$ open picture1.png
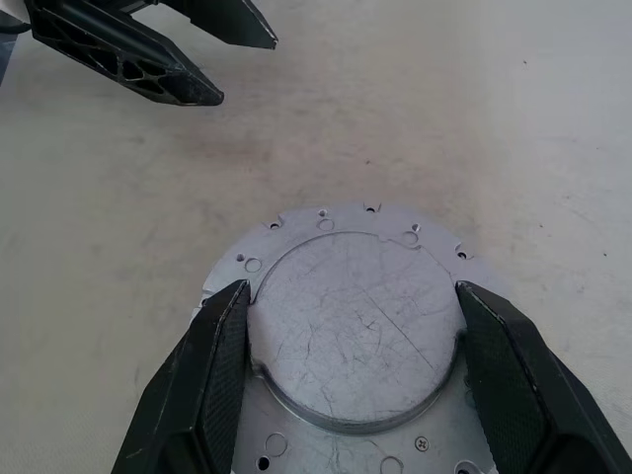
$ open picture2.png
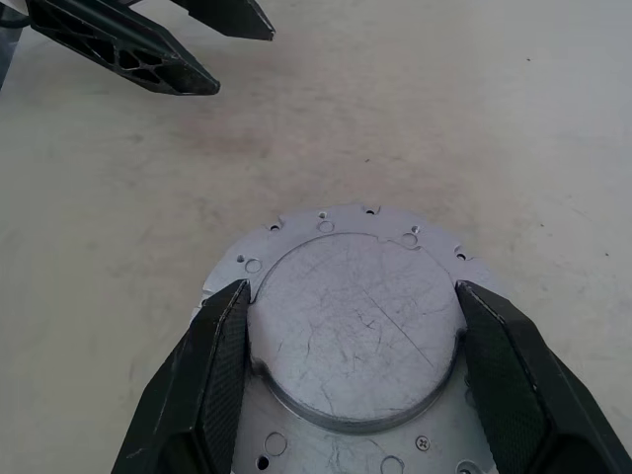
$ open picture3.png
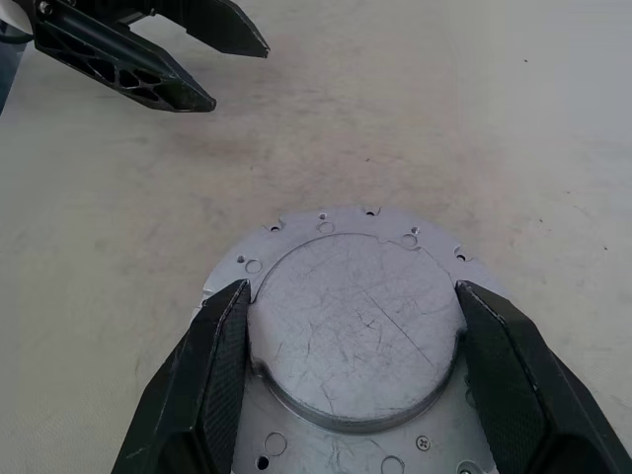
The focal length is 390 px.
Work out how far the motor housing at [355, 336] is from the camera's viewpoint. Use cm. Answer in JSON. {"answer_cm": 9.6}
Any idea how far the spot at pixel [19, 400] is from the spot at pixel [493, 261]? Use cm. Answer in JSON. {"answer_cm": 17.1}
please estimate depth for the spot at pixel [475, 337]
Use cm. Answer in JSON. {"answer_cm": 9.0}
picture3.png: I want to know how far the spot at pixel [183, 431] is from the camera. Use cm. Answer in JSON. {"answer_cm": 6.1}
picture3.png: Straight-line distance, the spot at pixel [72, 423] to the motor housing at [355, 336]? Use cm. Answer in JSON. {"answer_cm": 9.6}
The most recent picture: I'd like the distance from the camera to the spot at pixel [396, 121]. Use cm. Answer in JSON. {"answer_cm": 19.5}
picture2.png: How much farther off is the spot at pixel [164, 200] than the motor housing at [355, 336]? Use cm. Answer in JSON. {"answer_cm": 7.1}
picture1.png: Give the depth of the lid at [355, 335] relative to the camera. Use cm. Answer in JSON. {"answer_cm": 9.6}
